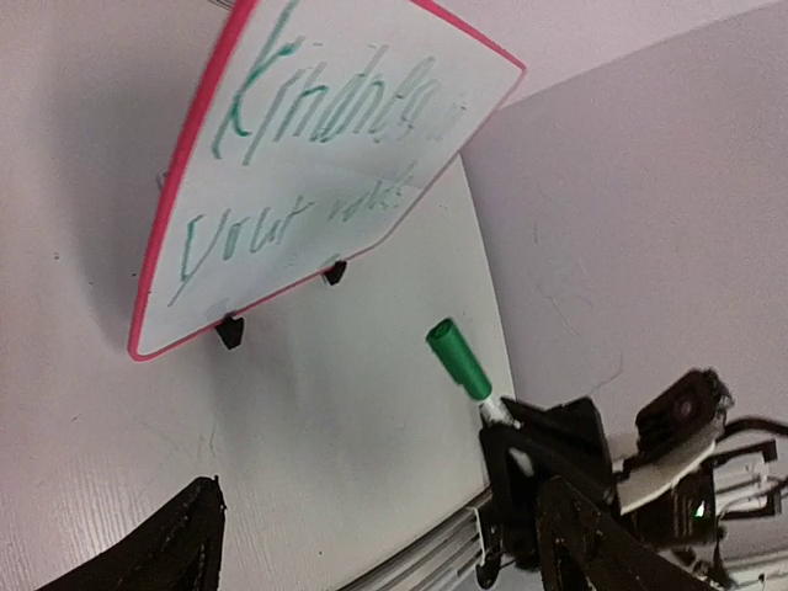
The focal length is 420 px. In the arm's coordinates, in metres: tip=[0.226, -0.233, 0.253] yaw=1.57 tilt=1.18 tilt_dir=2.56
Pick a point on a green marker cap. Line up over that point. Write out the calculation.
Green marker cap: pixel (447, 344)
Where the gripper would land: (97, 454)
Error right in the image: about 0.050 m
Error up in the image: about 0.055 m
Image right, in the arm's axes = (cos(yaw), sin(yaw)) = (cos(1.57), sin(1.57)) = (0.001, 1.000)
Image up, in the arm's axes = (-sin(yaw), cos(yaw)) = (-1.000, 0.001)
Move = error right * image right + error up * image up = 0.050 * (0.001, 1.000) + 0.055 * (-1.000, 0.001) = (-0.055, 0.050) m
Goal = tip + move = (0.226, -0.233) + (-0.055, 0.050) = (0.171, -0.183) m
Length of the move = sqrt((-0.055)^2 + 0.050^2) = 0.074 m
Lined up before the move (within 0.02 m)? 0.074 >= 0.02, so no
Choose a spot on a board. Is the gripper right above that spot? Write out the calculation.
Board: pixel (333, 107)
Where the gripper would land: (97, 454)
Error right in the image: about 0.009 m
Error up in the image: about 0.170 m
Image right, in the arm's axes = (cos(yaw), sin(yaw)) = (cos(1.57), sin(1.57)) = (0.001, 1.000)
Image up, in the arm's axes = (-sin(yaw), cos(yaw)) = (-1.000, 0.001)
Move = error right * image right + error up * image up = 0.009 * (0.001, 1.000) + 0.170 * (-1.000, 0.001) = (-0.170, 0.009) m
Goal = tip + move = (0.226, -0.233) + (-0.170, 0.009) = (0.056, -0.224) m
Length of the move = sqrt((-0.170)^2 + 0.009^2) = 0.170 m
Lined up (within 0.02 m)? 0.170 >= 0.02, so no
